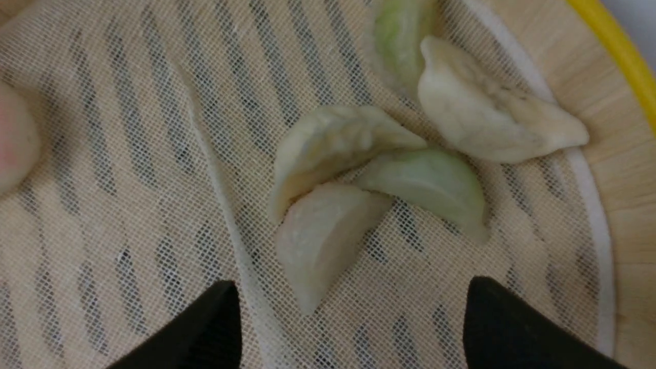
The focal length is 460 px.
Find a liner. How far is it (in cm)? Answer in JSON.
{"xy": [128, 205], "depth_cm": 15.8}
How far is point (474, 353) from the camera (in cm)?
10.6
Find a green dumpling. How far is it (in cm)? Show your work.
Location: (426, 187)
Edge pixels: (377, 157), (487, 207)
Size in pixels = √((487 − 377)² + (207 − 157)²) = 121 px
Real size ≈ 4.1 cm
Distance from the camera = focal length × real size / size in pixels = 460 × 4.1 / 121 = 15.6 cm
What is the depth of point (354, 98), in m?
0.173
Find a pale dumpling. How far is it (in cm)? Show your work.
Location: (317, 241)
Edge pixels: (289, 284), (354, 186)
Size in pixels = √((354 − 289)² + (284 − 186)²) = 118 px
Real size ≈ 3.9 cm
Distance from the camera = focal length × real size / size in pixels = 460 × 3.9 / 118 = 15.2 cm
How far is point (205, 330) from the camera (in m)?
0.087
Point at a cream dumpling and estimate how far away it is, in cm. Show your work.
Location: (333, 149)
Edge pixels: (313, 110), (344, 171)
Size in pixels = √((344 − 313)² + (171 − 110)²) = 68 px
Real size ≈ 2.4 cm
Distance from the camera = focal length × real size / size in pixels = 460 × 2.4 / 68 = 16.2 cm
